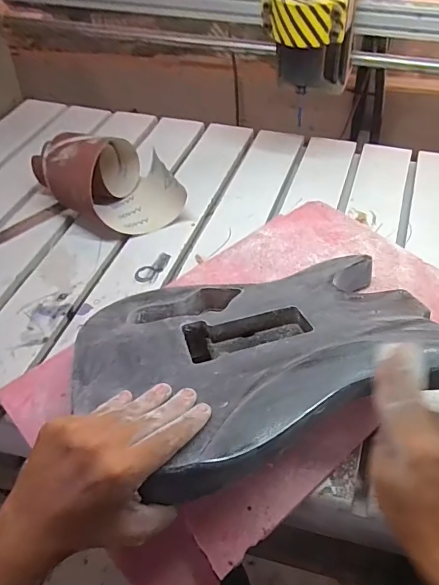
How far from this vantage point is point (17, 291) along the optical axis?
0.658 metres

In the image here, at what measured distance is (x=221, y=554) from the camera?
367mm

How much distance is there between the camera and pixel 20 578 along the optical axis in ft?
0.957

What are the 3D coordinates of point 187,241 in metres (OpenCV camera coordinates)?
(-0.043, -0.070, 0.704)

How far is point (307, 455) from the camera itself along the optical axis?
1.389 feet

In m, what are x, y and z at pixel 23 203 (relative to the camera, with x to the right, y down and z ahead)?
(-0.313, -0.132, 0.807)

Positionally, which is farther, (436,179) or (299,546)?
(436,179)

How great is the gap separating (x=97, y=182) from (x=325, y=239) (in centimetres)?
35.7

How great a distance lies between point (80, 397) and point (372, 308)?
306 millimetres

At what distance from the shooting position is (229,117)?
3.728 ft

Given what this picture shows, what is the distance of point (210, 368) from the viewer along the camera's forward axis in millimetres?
403

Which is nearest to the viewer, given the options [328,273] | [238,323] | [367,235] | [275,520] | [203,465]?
[203,465]

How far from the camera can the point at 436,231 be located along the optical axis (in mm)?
666

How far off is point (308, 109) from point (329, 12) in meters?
0.453

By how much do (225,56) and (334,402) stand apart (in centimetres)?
99.7

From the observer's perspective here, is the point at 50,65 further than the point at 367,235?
Yes

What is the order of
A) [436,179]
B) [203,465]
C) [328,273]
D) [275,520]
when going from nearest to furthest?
[203,465] → [275,520] → [328,273] → [436,179]

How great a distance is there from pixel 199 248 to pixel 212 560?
44.4 cm

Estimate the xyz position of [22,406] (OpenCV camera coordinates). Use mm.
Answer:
(-216, 134, 506)

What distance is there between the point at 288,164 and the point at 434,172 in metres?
0.262

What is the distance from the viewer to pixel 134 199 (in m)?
0.786

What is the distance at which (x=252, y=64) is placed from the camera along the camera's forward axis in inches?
39.63

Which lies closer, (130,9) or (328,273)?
(328,273)
